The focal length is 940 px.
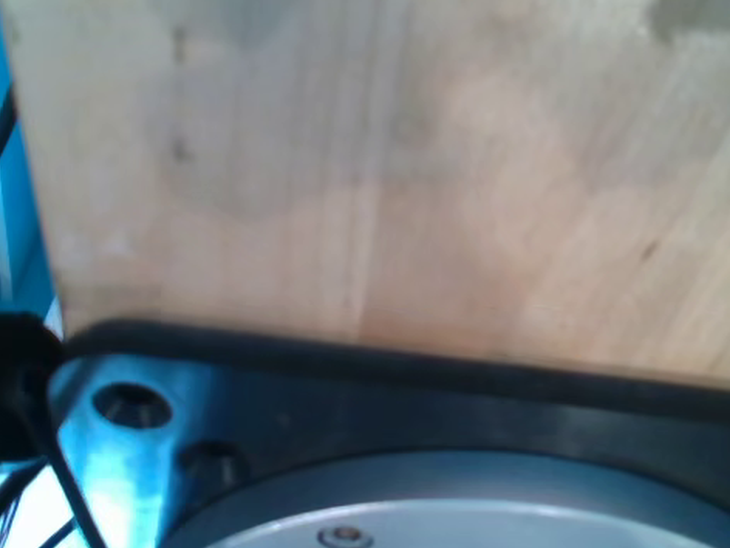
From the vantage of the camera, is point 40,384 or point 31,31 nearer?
point 31,31

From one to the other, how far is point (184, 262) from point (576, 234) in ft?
0.168

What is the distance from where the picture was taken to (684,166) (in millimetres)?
110

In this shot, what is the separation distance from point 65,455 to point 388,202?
0.241 ft

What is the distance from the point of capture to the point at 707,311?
0.126 m

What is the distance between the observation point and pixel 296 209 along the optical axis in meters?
0.118

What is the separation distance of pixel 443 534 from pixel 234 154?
0.219 feet

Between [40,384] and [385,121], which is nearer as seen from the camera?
[385,121]

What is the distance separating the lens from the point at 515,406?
134mm

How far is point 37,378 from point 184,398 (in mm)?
27

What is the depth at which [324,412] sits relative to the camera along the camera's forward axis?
13.8 centimetres

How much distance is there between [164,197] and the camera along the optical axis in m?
0.118

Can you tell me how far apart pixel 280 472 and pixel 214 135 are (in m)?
0.057

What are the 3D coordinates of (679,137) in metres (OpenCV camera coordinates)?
(0.035, -0.015, 0.107)

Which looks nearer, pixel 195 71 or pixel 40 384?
pixel 195 71

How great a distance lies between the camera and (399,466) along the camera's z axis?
0.136 m

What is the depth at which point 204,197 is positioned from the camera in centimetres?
11.8

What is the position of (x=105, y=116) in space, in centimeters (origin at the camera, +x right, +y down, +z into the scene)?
(-3.0, -1.8, 11.0)

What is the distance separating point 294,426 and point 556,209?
0.171ft

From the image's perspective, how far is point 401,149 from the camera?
0.110 meters

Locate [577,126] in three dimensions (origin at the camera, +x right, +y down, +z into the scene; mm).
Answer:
(24, -17, 107)
